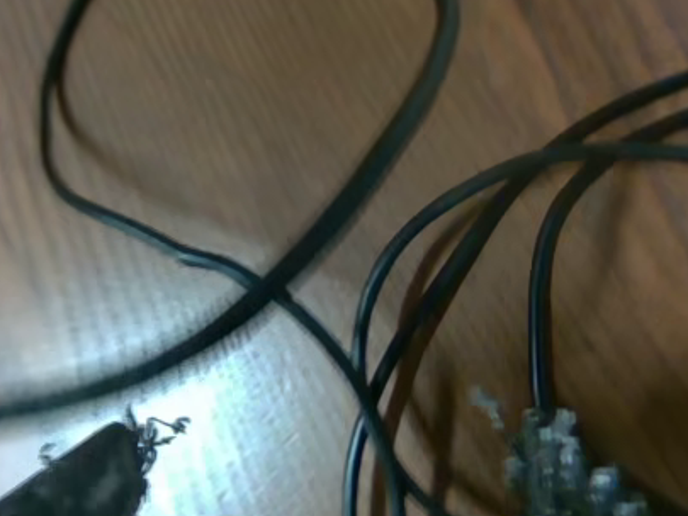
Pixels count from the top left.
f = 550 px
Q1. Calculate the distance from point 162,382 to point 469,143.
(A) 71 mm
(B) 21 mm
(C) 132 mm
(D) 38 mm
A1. C

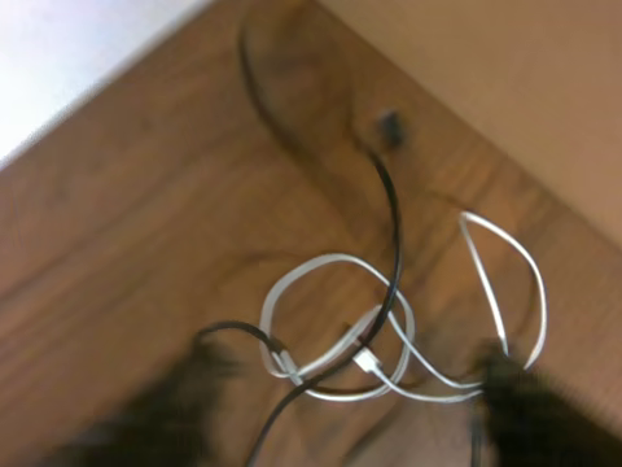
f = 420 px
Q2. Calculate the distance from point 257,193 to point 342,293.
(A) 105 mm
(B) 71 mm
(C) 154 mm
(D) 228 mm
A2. A

